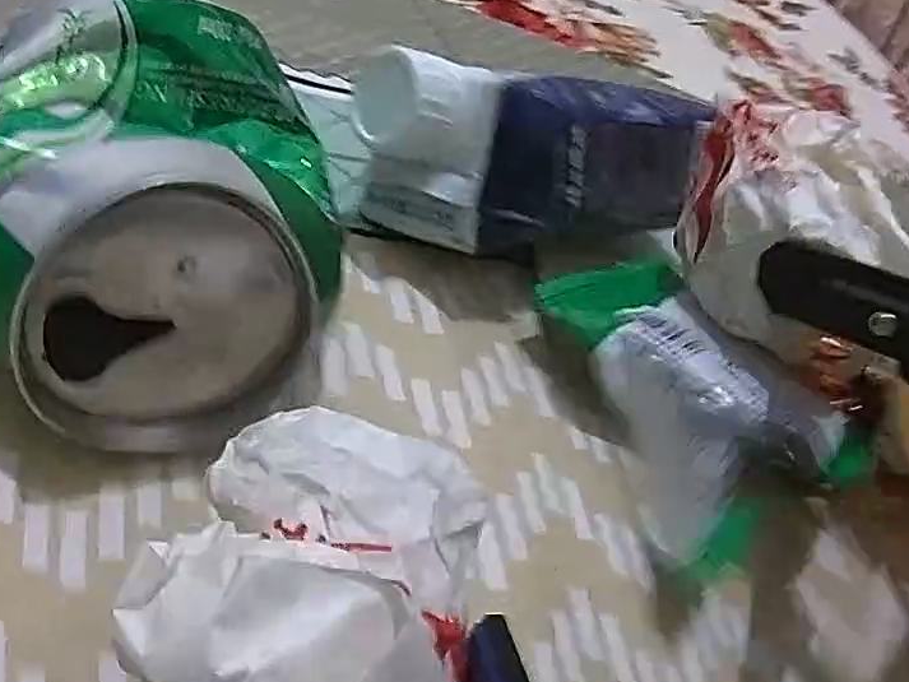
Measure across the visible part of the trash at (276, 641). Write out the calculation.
Actual size ≈ 4.4 cm
Opposite edges: (116, 633), (460, 652)
Size in the image = √((460 − 116)² + (652 − 633)²) = 345 px
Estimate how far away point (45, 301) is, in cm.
12.0
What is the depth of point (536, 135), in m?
0.180
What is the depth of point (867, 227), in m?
0.164
